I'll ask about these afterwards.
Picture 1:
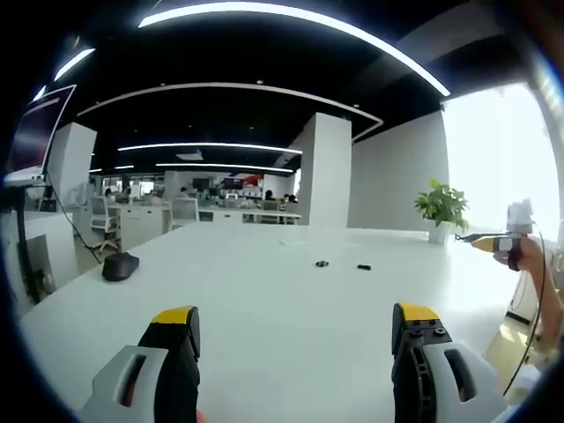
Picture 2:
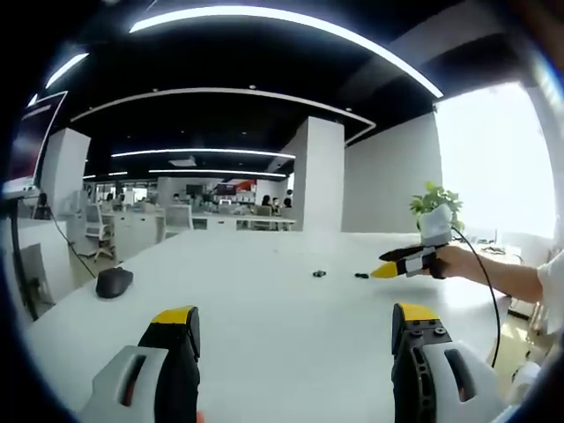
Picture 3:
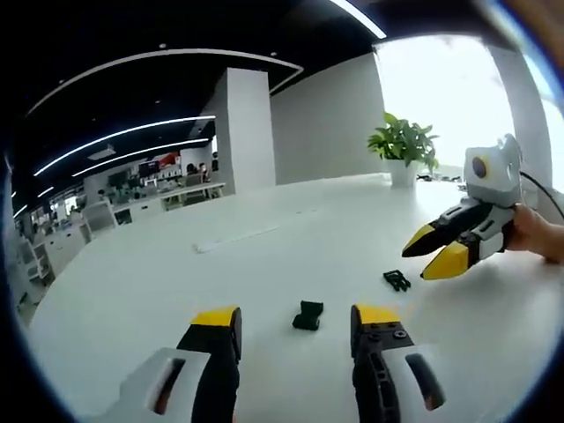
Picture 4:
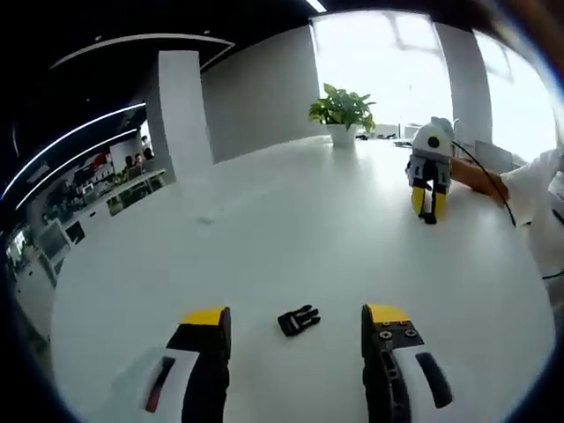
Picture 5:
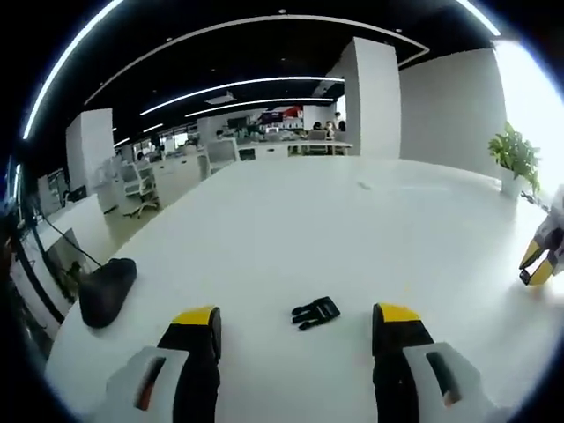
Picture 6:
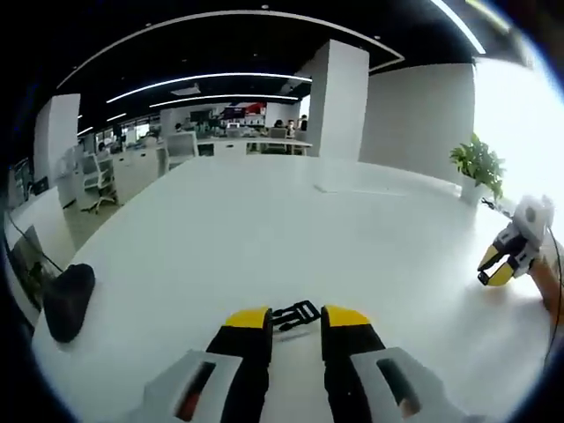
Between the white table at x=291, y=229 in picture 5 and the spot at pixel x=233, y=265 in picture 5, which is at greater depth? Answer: the white table at x=291, y=229 in picture 5
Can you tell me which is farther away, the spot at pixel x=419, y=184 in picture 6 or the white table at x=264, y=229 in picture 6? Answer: the spot at pixel x=419, y=184 in picture 6
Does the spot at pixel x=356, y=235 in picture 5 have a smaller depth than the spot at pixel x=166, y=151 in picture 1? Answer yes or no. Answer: yes
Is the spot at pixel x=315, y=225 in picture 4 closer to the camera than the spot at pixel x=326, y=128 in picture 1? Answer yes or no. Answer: yes
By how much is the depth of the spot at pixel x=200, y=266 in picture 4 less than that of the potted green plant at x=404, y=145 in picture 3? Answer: 0.45 m
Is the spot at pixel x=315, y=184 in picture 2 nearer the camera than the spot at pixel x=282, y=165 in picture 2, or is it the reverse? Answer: the spot at pixel x=315, y=184 in picture 2
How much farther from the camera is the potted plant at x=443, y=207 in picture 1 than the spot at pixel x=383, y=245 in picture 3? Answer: 0.51 m
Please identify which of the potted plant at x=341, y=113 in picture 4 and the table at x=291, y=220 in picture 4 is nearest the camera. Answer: the table
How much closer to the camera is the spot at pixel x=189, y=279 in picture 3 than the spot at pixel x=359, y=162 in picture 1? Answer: 3.49 m
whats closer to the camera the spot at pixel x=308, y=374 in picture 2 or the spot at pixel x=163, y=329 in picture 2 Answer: the spot at pixel x=163, y=329 in picture 2
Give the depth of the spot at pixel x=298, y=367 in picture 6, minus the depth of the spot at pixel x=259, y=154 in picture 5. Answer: -2.09 m
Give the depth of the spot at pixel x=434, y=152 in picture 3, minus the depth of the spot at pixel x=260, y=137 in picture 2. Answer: -3.43 m
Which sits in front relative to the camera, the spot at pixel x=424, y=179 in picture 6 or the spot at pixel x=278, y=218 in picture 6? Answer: the spot at pixel x=278, y=218 in picture 6
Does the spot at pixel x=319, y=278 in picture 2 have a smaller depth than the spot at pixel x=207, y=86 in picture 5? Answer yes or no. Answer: yes
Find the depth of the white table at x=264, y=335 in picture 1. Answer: 0.17 m
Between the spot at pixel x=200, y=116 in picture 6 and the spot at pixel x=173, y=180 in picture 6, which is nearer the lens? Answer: the spot at pixel x=173, y=180 in picture 6
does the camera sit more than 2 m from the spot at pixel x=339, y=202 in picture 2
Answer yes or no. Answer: yes
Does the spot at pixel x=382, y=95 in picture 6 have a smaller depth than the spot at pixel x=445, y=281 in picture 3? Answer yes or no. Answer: no
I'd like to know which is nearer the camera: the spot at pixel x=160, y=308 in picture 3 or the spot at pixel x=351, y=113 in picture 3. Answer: the spot at pixel x=160, y=308 in picture 3
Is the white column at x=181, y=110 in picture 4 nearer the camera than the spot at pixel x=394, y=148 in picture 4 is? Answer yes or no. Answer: no
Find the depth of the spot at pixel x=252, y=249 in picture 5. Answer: 0.20 m
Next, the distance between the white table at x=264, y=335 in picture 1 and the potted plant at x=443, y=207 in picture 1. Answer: 1.06 m
